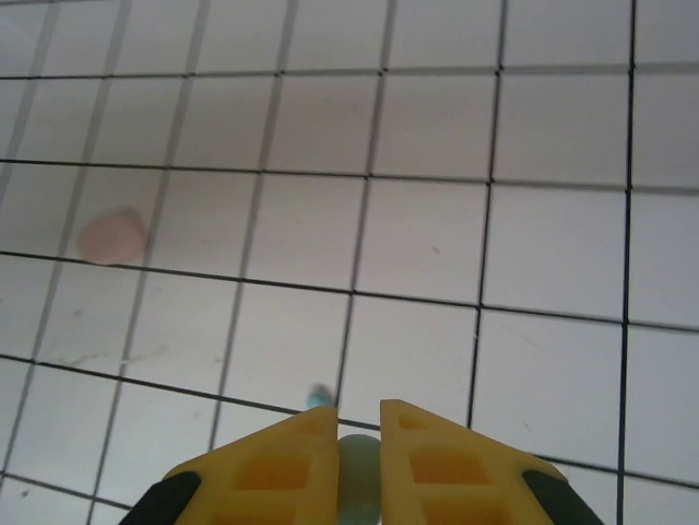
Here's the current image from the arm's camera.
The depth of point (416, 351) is thirty-three centimetres.
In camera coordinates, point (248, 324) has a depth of thirty-six centimetres.
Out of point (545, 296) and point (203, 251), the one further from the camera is point (203, 251).
